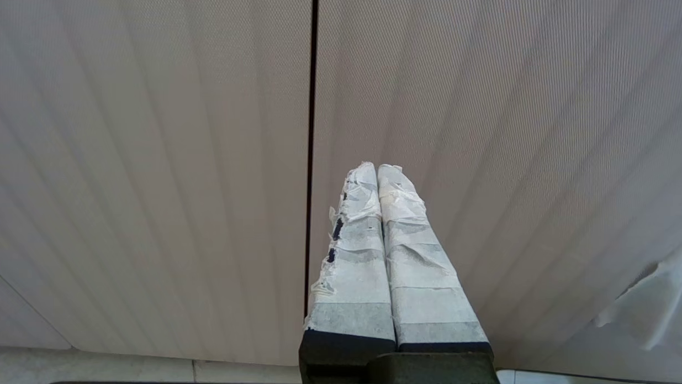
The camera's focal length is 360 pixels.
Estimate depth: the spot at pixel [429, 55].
39.0 centimeters
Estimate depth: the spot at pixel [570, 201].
49.5 centimeters
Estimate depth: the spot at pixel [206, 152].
46.9 centimeters
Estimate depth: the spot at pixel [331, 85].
41.3 centimeters
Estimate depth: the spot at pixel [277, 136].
45.2 centimeters
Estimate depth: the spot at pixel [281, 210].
51.7 centimeters
